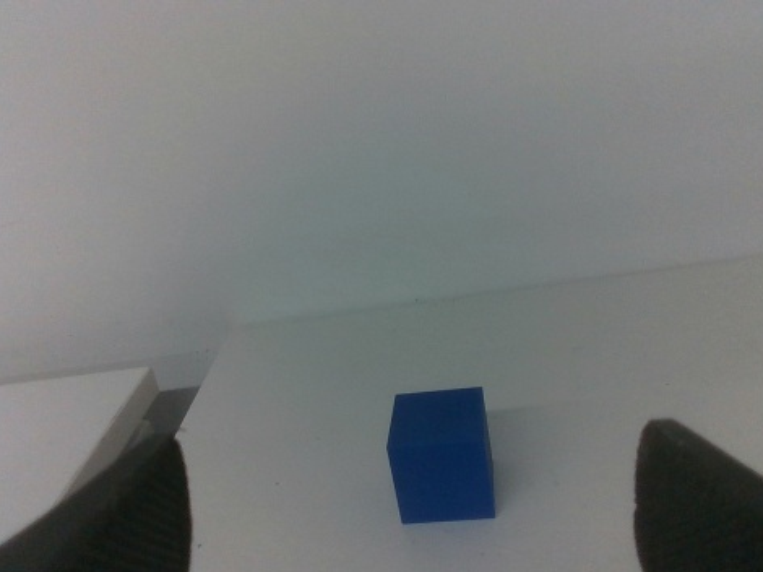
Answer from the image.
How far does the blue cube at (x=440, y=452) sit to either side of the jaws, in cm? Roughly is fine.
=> 2 to the right
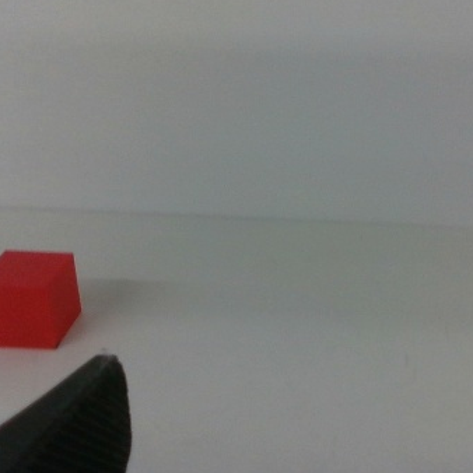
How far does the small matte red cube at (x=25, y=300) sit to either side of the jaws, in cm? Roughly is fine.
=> 18 to the left
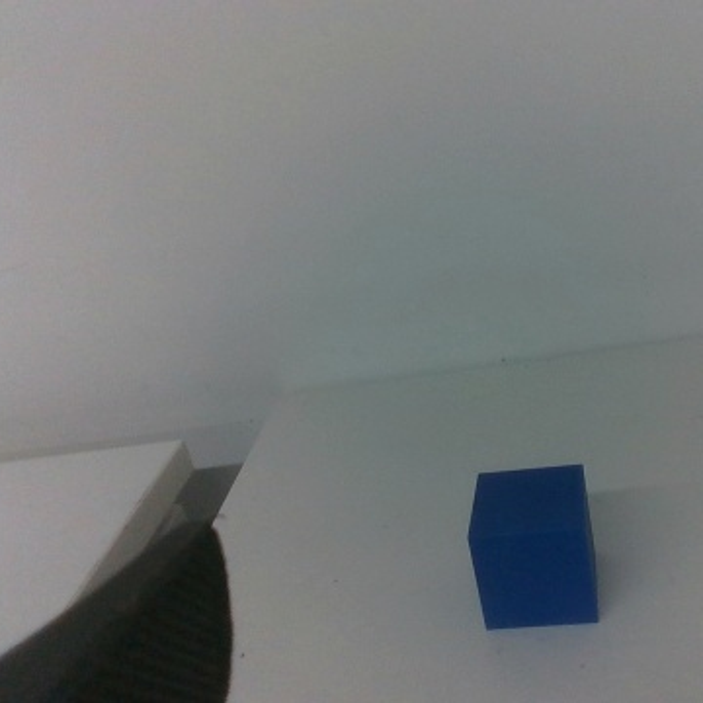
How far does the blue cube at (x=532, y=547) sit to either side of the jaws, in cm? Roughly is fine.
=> 2 to the right
